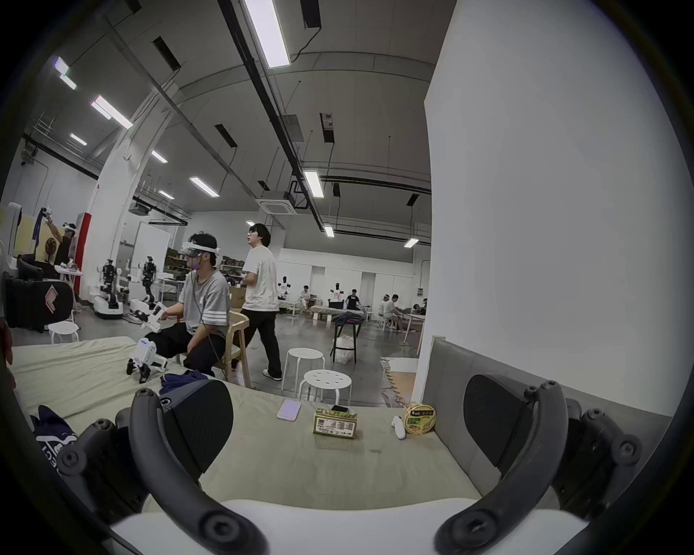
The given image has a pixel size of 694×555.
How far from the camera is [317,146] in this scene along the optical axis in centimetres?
545.2

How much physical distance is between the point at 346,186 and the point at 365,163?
5.877 ft

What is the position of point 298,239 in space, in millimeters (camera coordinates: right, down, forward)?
(-2141, -1728, 8836)

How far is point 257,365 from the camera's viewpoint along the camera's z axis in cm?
226.1

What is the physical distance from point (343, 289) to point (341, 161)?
4926mm

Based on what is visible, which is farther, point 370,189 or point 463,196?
point 370,189

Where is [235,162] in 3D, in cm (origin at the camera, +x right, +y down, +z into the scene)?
(-417.5, -431.2, 618.8)

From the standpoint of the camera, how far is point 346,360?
9.913 ft

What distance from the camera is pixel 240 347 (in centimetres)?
143.9

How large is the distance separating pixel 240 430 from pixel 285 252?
8660 mm

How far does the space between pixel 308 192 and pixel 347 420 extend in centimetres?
562.4

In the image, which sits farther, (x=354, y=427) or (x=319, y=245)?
(x=319, y=245)

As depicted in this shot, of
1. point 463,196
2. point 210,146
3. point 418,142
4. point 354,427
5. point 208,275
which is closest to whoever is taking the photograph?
point 354,427

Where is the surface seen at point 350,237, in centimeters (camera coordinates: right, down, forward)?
(14.1, -177.1, 879.6)

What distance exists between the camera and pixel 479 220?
774 millimetres

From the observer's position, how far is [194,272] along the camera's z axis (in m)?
1.231

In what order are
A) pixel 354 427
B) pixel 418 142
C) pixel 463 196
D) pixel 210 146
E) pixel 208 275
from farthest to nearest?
pixel 418 142 > pixel 210 146 > pixel 208 275 > pixel 463 196 > pixel 354 427

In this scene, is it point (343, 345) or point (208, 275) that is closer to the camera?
point (208, 275)

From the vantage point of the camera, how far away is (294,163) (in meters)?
3.898

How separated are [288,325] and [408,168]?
611.5 cm

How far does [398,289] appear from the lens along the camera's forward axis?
27.567 feet

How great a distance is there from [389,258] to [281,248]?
15.579 feet

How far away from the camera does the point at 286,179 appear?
7.338 meters
